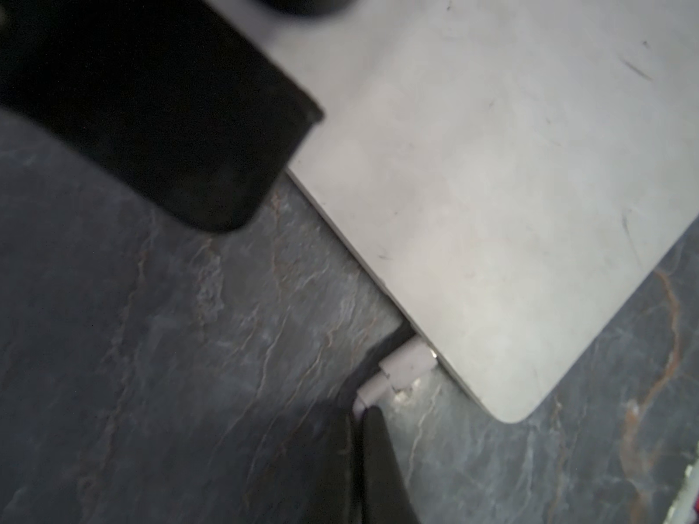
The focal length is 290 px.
Input: Tell me which of the spot at pixel 642,315 and the spot at pixel 46,391 sits nearer to the lens.
Output: spot at pixel 46,391
Input: What distance is the laptop @ 515,182 from the camera at? [inches] A rough figure will do. Leave out the unit.
Output: 4
Input: How far does the camera sit from the spot at pixel 532,470? [inches] A rough figure will do. Leave out the unit.
Output: 4
Input: how far apart the spot at pixel 116,258 and the laptop @ 515,182
[inches] A rough figure will do. Leave out the unit.
Output: 5
Input: I want to know how far the spot at pixel 116,258 is from the camera. [inches] A rough figure will do. Leave out the unit.
Output: 3
Input: How far back from the lens is the spot at pixel 505,54? [inches] A rough figure will do. Leave out the unit.
Output: 4
Input: please estimate depth for the spot at pixel 541,504
[inches] A rough figure will do. Leave out the unit.
Output: 4
